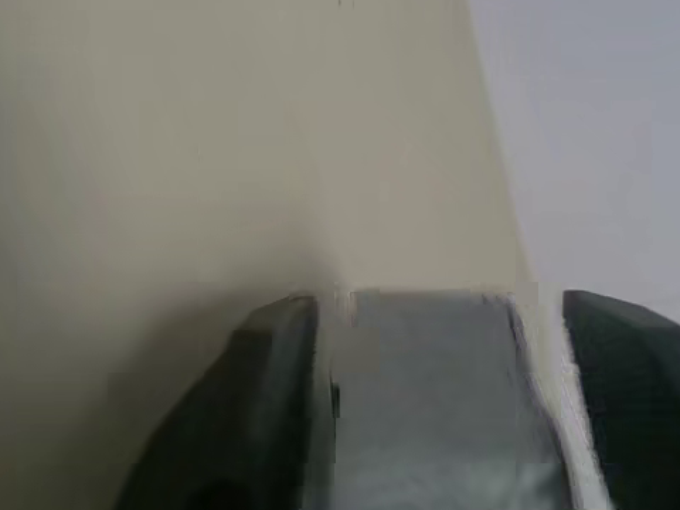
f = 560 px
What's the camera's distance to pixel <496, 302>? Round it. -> approximately 10 centimeters
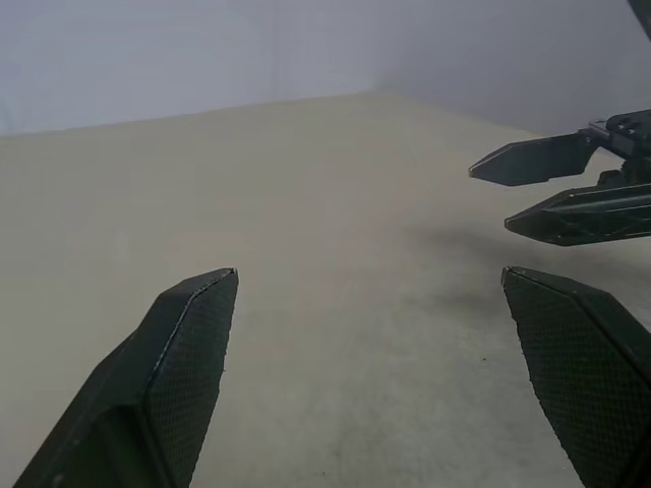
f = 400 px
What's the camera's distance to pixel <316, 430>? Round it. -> approximately 16 centimeters
